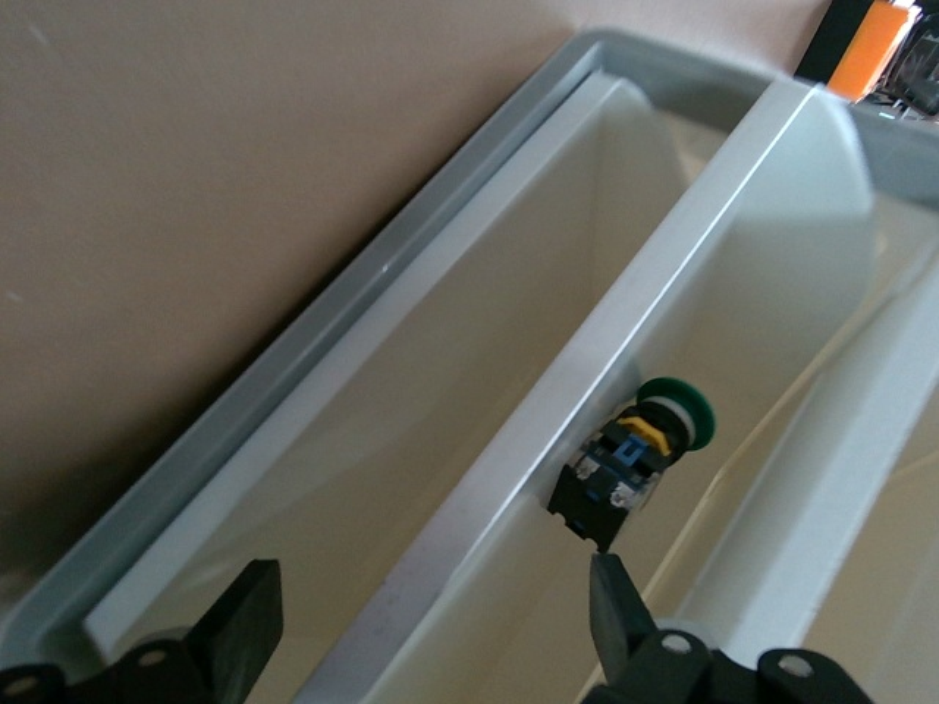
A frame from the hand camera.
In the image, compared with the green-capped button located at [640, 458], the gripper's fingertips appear lower.
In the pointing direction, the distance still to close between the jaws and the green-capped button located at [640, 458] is 4 centimeters.
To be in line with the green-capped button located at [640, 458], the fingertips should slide 7 centimeters to the right.
